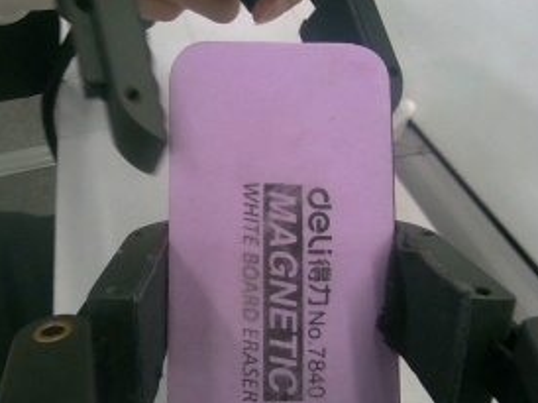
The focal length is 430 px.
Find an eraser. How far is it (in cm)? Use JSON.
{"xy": [283, 362], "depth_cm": 8.3}
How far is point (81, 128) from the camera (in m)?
0.28
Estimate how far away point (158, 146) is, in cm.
8.6
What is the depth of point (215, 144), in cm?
8.5
